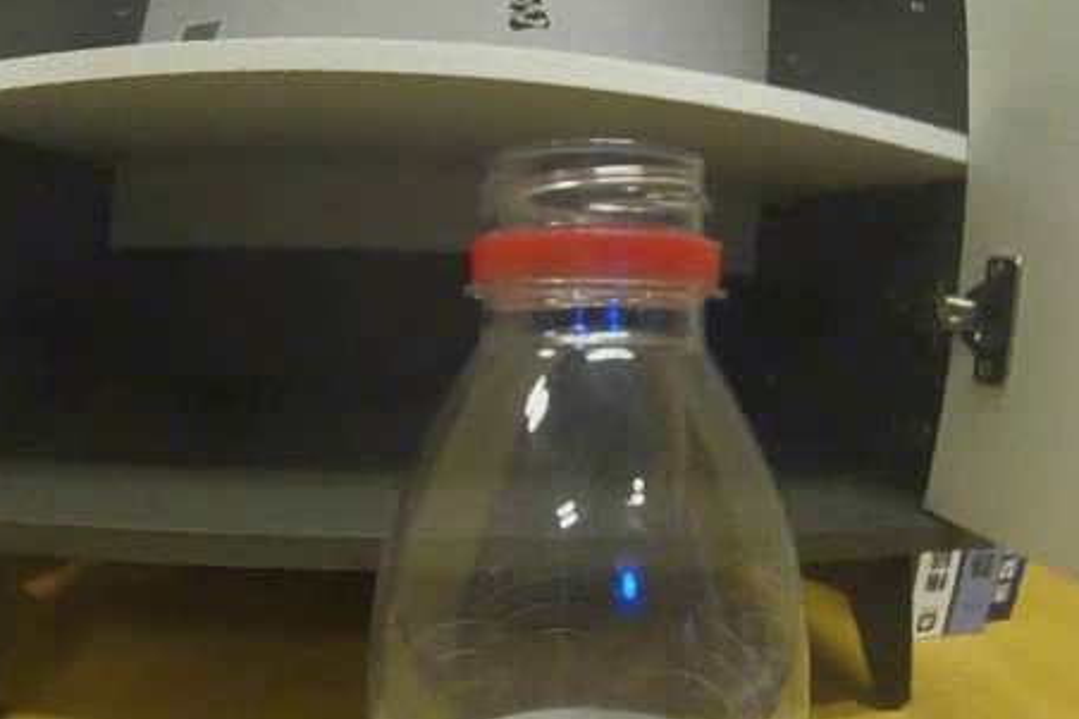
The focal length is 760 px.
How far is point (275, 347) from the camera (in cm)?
53.1
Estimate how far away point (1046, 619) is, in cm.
50.3
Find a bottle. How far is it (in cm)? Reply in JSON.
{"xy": [583, 631], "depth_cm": 8.1}
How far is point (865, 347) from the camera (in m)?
0.415
